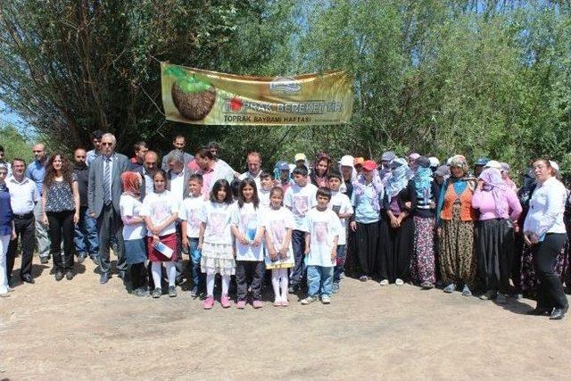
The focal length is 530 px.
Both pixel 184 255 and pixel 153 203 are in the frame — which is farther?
pixel 184 255

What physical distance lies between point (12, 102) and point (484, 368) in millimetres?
8748

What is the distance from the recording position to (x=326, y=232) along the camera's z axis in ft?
20.7

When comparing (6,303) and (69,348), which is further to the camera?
(6,303)

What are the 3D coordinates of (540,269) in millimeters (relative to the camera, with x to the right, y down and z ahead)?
(2738, 844, 5660)

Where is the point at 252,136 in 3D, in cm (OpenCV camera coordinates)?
(-67, -108, 1062)

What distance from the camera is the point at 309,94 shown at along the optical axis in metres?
9.34

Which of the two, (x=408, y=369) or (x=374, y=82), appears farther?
(x=374, y=82)

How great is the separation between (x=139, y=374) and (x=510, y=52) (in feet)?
33.9

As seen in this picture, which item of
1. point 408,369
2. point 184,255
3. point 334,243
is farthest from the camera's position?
point 184,255

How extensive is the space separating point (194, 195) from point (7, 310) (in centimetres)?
253

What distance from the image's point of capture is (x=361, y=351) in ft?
15.4

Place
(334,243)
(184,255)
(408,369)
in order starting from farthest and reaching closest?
1. (184,255)
2. (334,243)
3. (408,369)

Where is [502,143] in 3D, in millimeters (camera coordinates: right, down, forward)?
(4664, -1015, 11305)

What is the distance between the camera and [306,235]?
6.45 metres

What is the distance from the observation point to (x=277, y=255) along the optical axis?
613 cm

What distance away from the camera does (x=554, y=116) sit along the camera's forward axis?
11695 mm

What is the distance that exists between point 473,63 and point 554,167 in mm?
5184

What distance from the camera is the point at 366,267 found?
7293 mm

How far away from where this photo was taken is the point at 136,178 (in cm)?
664

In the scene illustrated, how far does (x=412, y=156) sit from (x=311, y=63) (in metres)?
3.83

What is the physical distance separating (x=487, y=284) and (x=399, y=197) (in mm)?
1512

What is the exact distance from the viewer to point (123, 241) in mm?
6848
